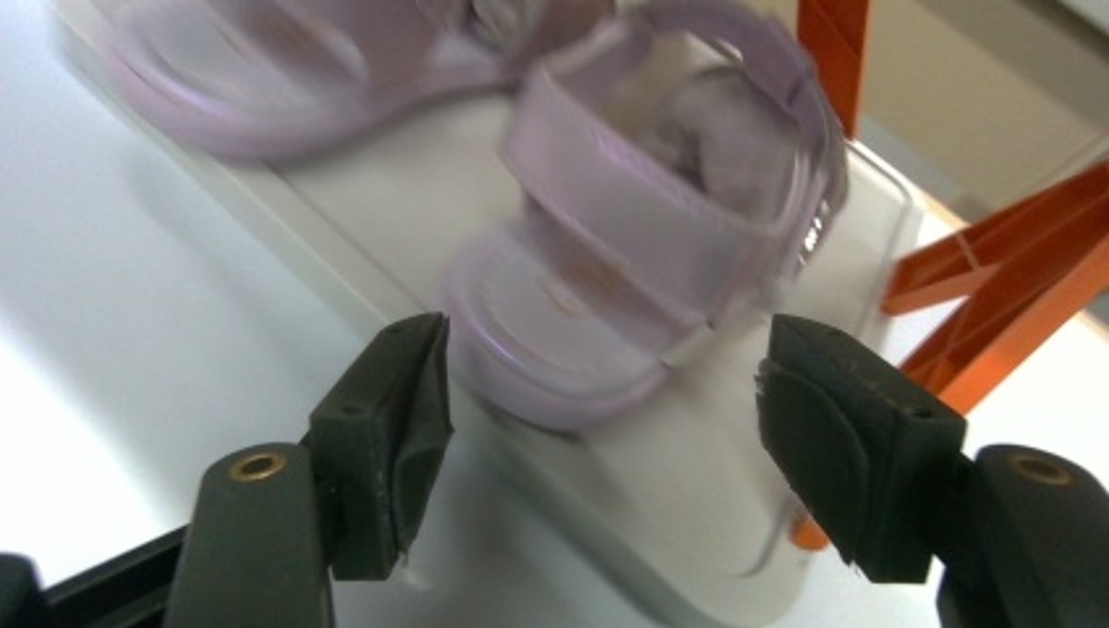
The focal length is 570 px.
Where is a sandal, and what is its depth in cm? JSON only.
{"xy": [262, 77], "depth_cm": 13.2}
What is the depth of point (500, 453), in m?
0.122
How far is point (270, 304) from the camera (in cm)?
12.9
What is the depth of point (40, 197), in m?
0.123
